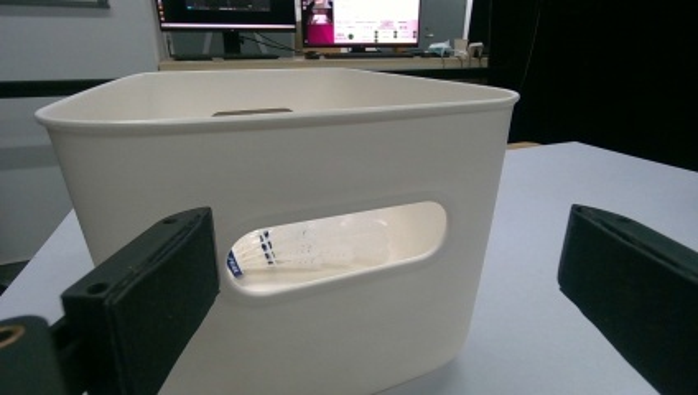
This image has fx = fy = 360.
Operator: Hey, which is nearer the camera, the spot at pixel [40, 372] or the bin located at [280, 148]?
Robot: the spot at pixel [40, 372]
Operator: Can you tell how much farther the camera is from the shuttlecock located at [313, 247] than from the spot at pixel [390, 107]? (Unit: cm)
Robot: ~17.1 centimetres
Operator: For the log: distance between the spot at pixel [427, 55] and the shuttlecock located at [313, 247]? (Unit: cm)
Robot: ~176.5 centimetres
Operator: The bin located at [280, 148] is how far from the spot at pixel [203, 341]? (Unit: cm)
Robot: ~7.7 centimetres
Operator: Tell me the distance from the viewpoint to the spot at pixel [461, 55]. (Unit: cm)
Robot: ~187.3 centimetres
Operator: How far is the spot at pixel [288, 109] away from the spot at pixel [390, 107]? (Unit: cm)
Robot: ~25.5 centimetres
